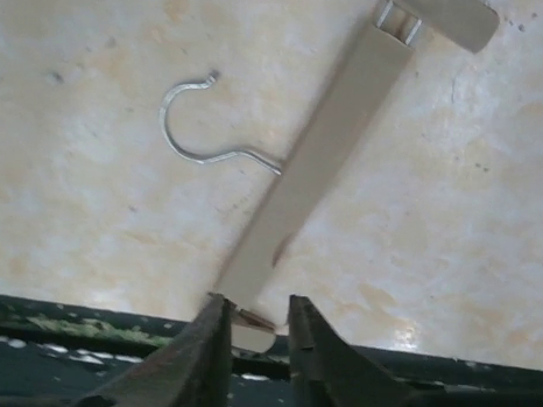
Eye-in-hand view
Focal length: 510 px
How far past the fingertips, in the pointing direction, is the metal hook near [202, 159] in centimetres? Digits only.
15.0
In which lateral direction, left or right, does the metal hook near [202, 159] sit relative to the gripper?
left
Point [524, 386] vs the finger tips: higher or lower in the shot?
lower
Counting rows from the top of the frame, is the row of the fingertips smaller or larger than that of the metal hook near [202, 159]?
larger
